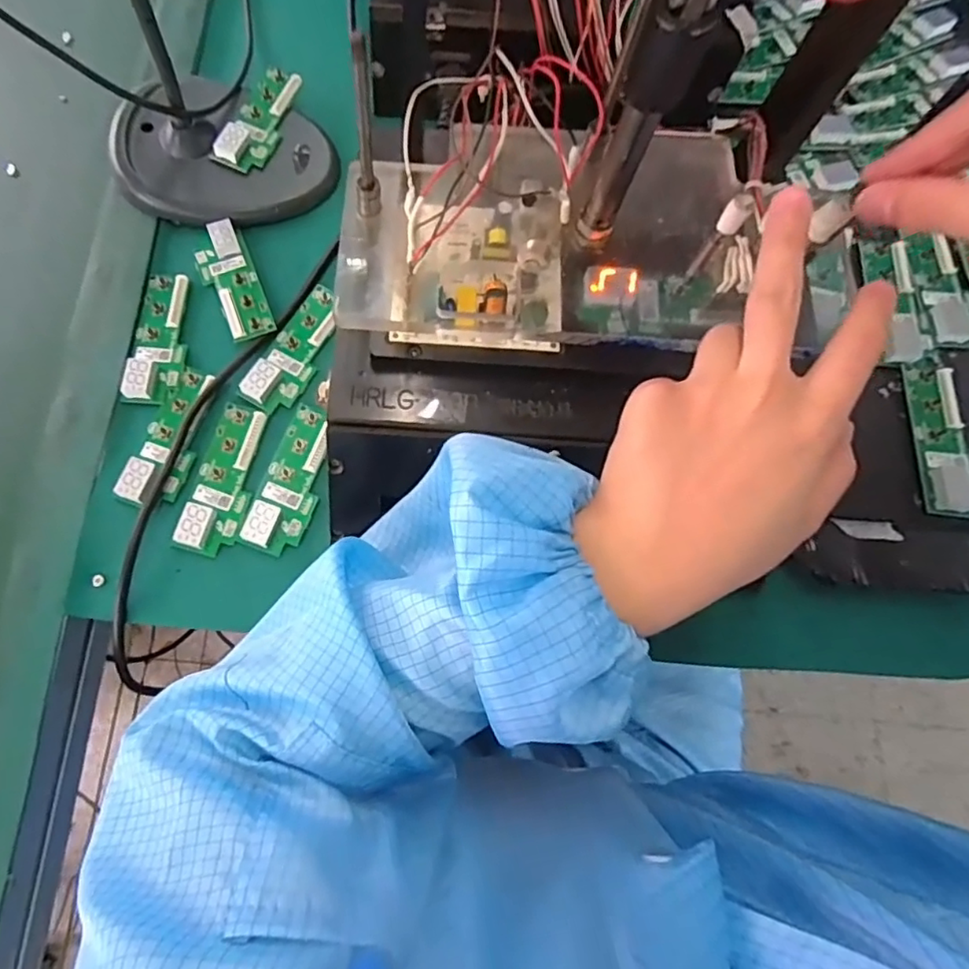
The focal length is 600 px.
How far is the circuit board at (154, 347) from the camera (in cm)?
41.3
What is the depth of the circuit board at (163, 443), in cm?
38.9
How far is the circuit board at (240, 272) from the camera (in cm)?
42.8
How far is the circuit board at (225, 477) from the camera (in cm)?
38.3
